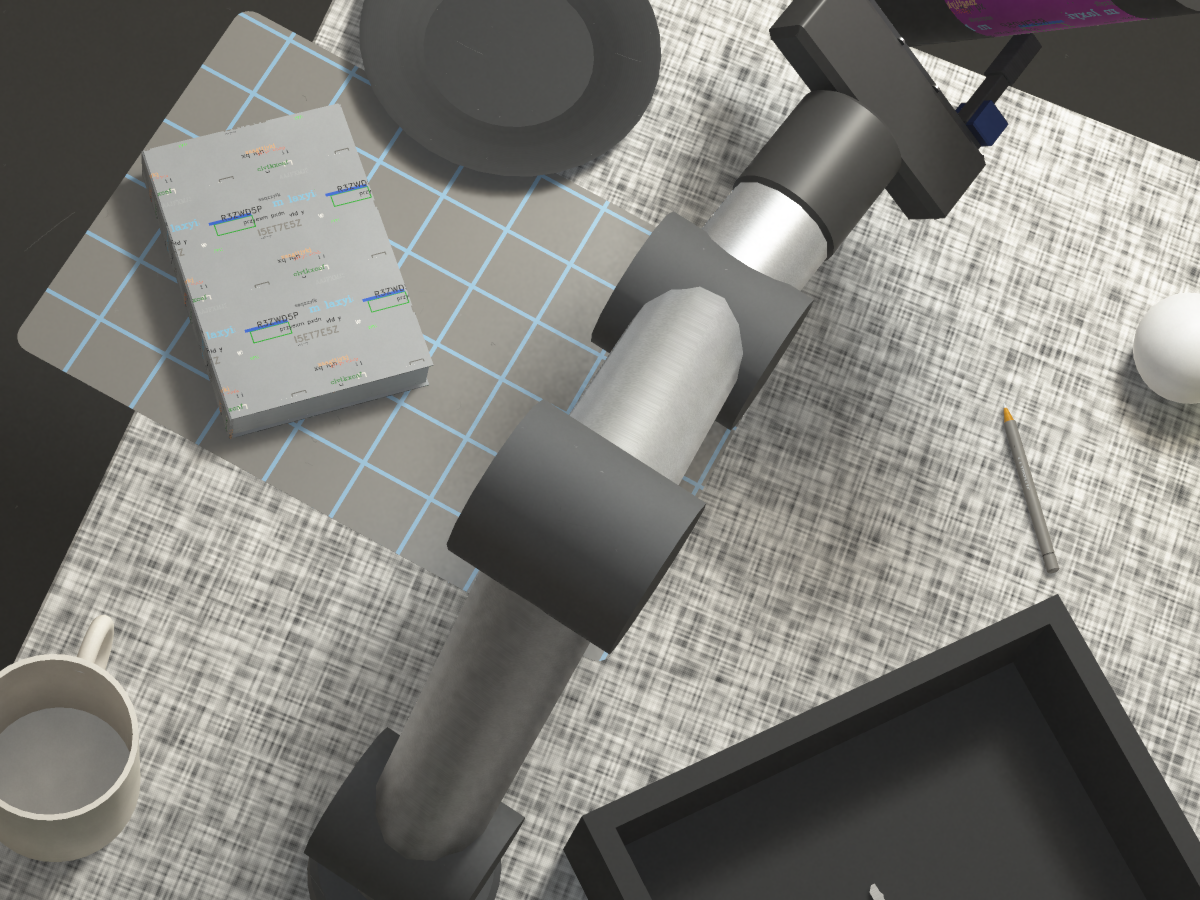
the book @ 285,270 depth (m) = 1.6
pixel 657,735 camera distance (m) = 1.5
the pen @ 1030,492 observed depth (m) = 1.6
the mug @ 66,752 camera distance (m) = 1.5
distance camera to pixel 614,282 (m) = 1.6
